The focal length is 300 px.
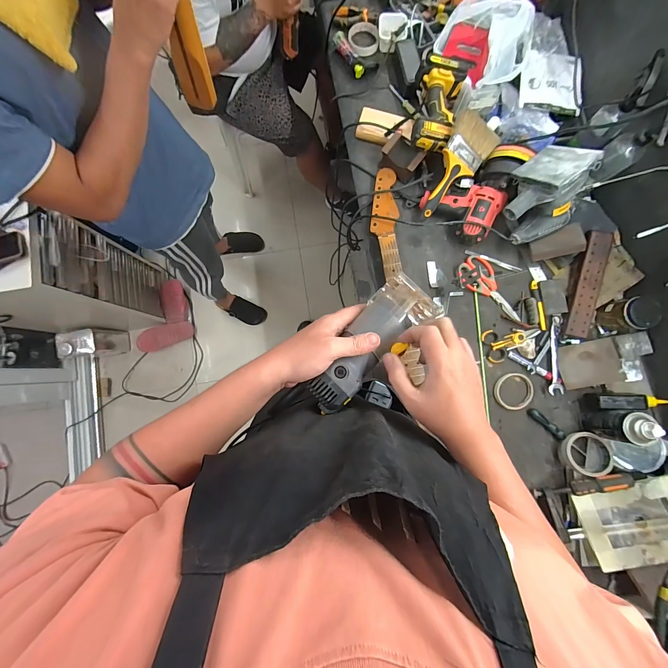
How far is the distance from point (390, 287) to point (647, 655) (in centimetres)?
38.9

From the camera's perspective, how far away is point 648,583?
59.7 centimetres

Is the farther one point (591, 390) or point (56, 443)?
point (56, 443)

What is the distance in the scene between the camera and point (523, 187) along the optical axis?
0.671 meters

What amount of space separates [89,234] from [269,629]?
51.07 inches

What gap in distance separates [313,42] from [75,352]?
1532 millimetres

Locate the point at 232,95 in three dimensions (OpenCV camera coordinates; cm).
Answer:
(-34.1, -80.3, 102.1)

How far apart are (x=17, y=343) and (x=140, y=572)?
1.719 m

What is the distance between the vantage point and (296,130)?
1084 mm

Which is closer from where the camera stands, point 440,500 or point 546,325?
point 440,500

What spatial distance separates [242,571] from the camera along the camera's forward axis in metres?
0.172

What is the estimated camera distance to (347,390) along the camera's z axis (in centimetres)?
39.3

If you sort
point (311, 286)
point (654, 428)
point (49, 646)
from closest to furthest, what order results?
point (49, 646), point (654, 428), point (311, 286)

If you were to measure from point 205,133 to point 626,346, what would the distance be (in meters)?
2.098

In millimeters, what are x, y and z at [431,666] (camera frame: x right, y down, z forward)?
(50, 172, 157)

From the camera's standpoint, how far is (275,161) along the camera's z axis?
156.1 cm

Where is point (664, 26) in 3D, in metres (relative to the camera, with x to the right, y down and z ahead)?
(0.603, -0.562, 0.553)

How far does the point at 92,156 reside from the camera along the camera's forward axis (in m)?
0.470

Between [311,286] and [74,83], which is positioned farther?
[311,286]

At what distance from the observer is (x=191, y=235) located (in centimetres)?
84.5

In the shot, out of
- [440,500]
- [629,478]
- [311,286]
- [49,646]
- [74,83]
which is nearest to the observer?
[49,646]

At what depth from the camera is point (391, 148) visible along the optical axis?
740 millimetres

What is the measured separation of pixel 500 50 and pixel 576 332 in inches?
26.28
